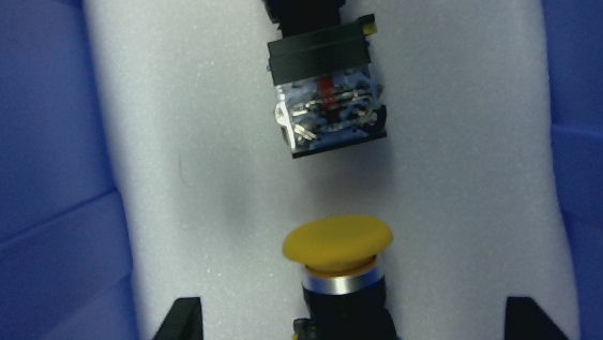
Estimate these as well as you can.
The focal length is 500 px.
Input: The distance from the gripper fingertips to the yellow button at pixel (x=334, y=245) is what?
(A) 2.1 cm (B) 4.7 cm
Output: A
